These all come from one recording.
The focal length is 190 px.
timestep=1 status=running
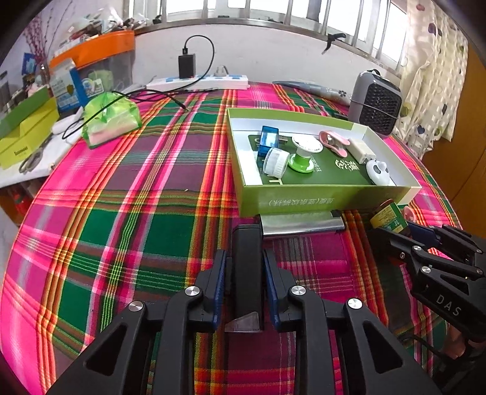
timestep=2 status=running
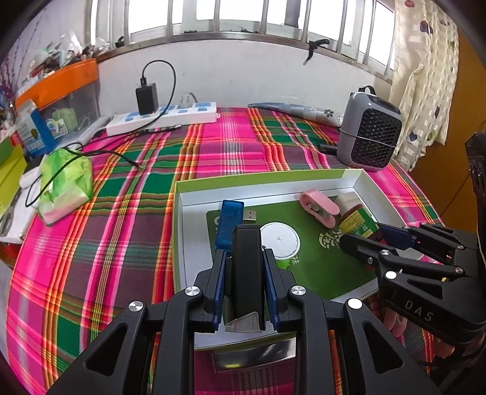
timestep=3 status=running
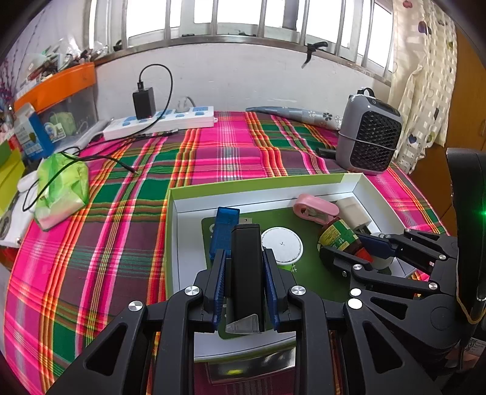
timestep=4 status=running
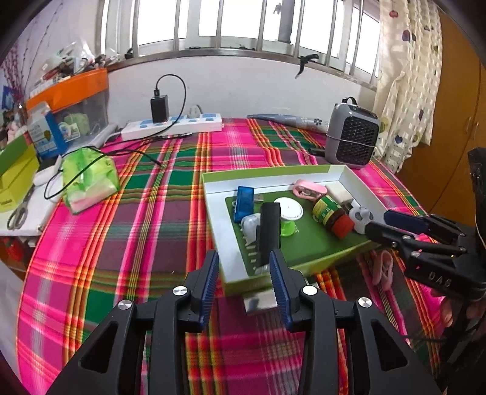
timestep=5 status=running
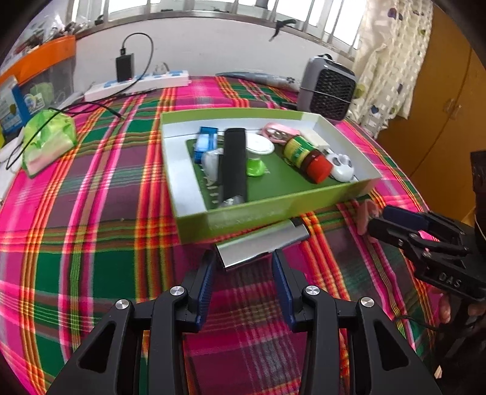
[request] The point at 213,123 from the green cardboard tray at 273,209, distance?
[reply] Roughly 143 mm.
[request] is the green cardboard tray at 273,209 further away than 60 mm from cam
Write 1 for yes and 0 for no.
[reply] 1
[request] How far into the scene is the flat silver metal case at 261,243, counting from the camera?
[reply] Somewhere near 131 mm.
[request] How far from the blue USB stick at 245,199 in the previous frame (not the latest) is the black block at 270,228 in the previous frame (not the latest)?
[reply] Looks like 74 mm.
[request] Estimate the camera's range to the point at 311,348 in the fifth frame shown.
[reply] 46 mm.
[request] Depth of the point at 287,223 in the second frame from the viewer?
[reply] 189 mm.
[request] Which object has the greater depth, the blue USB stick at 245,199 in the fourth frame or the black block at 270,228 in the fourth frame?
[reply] Farther: the blue USB stick
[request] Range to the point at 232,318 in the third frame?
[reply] The point at 232,318 in the third frame sits about 91 mm away.
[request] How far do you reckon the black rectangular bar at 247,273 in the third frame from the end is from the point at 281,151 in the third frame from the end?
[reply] I get 231 mm.
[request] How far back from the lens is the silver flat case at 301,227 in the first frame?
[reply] 142 mm from the camera.
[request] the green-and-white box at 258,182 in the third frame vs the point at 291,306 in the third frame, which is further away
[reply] I'd go with the green-and-white box at 258,182 in the third frame.
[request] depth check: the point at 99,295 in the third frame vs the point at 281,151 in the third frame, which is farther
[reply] The point at 281,151 in the third frame.
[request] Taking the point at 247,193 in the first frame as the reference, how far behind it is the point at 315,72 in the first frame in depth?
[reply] That's about 393 mm.
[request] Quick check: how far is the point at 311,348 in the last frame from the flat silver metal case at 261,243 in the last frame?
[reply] Straight line: 88 mm.
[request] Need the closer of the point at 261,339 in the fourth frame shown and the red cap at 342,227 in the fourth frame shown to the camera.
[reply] Should be the point at 261,339 in the fourth frame shown.
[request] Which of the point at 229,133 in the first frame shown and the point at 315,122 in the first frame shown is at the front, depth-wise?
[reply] The point at 229,133 in the first frame shown, I think.
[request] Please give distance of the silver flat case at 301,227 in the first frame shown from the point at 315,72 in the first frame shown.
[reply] About 673 mm apart.
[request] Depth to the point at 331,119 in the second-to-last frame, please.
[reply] Depth: 302 mm.
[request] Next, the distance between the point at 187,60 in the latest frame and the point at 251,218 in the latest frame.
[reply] That's roughly 604 mm.
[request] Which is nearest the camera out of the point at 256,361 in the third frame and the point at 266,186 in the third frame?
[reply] The point at 256,361 in the third frame is closer.
